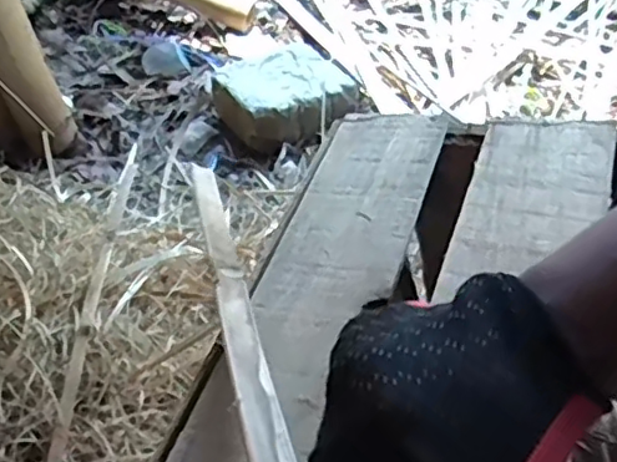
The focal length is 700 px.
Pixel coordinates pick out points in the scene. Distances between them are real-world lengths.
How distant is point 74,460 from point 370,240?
39.5 cm

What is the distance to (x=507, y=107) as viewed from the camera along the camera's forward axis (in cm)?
125.0

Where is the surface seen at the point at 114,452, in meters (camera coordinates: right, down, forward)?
(-0.187, 0.213, 0.670)

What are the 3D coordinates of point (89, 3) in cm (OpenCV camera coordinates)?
(-49.5, -51.4, 157.1)

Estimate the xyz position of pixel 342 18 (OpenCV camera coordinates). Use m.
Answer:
(0.070, -0.444, 1.467)

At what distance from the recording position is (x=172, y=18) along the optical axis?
1.52 m

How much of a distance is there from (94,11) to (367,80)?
0.65m

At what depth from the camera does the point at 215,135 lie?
1247mm

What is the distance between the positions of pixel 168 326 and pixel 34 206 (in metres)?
0.33

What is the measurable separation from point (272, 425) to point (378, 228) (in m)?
0.20

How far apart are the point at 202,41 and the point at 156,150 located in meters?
0.33

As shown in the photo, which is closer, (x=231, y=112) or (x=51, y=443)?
(x=51, y=443)

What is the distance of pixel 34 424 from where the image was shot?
2.301 feet

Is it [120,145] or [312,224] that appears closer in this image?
[312,224]

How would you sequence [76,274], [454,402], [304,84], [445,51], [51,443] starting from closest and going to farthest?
[454,402] → [51,443] → [76,274] → [304,84] → [445,51]

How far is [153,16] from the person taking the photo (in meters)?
1.52

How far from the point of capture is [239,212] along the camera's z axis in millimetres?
1037

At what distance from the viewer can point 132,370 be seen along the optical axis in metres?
0.74

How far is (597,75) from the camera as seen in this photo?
1.26 metres

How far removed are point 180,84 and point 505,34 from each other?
640mm

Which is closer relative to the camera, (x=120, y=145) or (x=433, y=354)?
(x=433, y=354)

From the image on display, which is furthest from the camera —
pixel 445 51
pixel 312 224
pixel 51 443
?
pixel 445 51

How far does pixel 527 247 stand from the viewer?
460 millimetres
